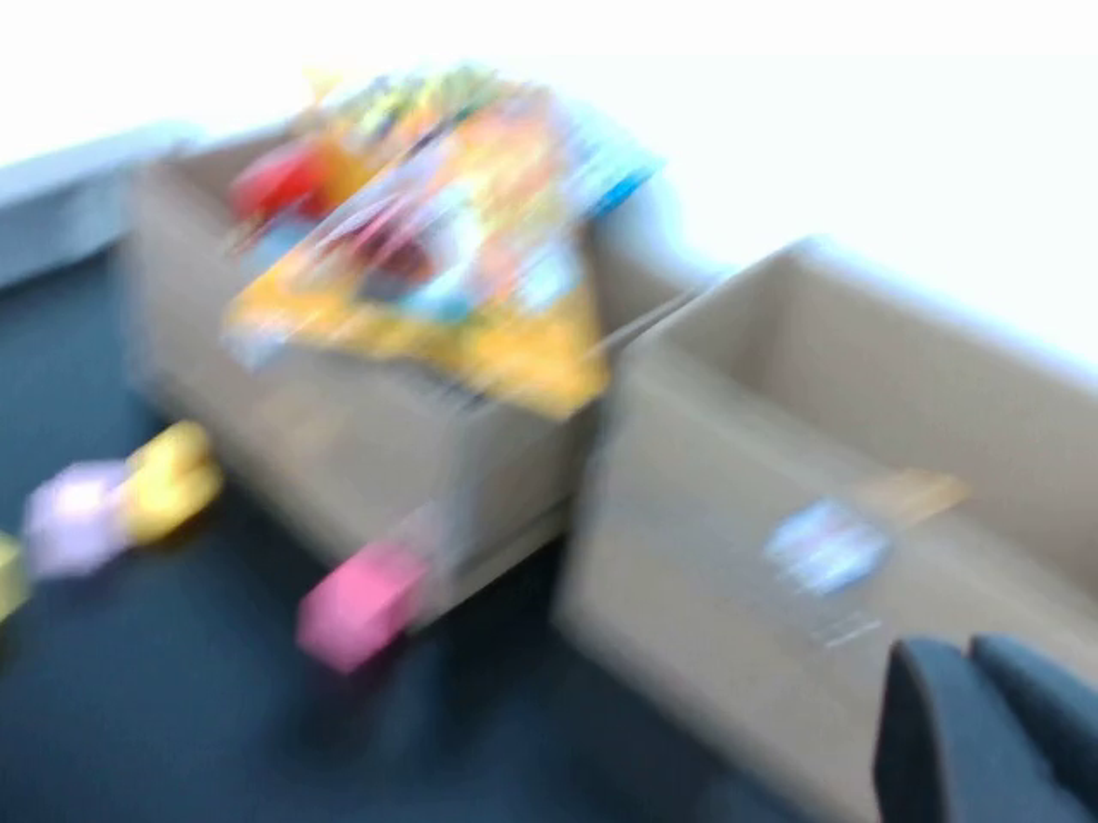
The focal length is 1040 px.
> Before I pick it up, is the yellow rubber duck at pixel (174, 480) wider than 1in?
yep
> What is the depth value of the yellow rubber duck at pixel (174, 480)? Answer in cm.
roughly 61.8cm
